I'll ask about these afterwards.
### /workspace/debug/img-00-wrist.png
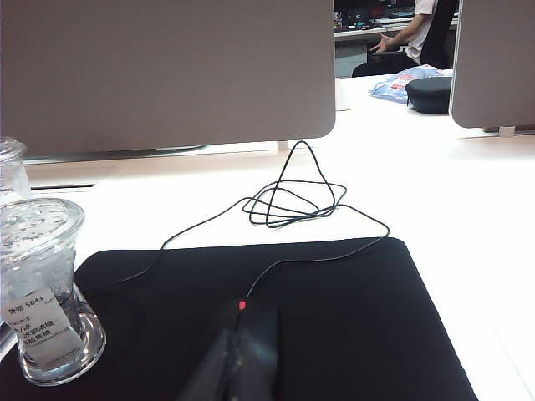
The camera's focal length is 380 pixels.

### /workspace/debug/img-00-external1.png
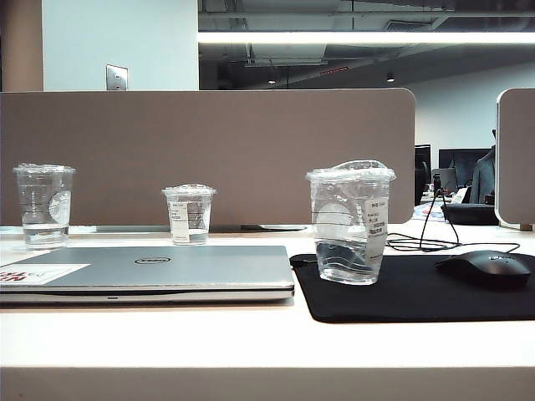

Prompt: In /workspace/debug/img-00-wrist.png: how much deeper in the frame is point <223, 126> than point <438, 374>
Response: 44.6cm

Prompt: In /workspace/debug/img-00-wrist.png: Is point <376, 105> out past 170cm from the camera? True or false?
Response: false

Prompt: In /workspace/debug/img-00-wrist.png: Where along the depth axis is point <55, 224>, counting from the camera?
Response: 26.5cm

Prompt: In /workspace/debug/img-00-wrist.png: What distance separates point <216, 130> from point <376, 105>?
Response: 47.0cm

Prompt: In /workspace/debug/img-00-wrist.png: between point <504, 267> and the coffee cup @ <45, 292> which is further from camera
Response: point <504, 267>

